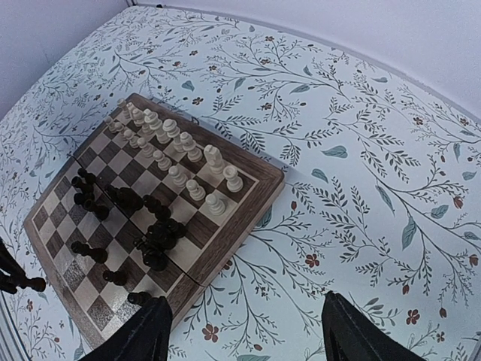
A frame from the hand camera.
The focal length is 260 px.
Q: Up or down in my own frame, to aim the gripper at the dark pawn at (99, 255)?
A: Move the gripper down.
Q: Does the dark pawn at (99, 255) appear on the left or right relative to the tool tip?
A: I'm going with left.
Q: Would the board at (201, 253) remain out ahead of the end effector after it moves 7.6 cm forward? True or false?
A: true
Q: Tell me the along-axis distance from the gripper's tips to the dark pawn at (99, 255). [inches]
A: 4.8 in ahead.
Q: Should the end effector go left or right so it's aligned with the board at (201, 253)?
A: The answer is left.
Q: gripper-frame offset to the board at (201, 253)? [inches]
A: Move 1.6 in left, 3.2 in down and 4.9 in forward.
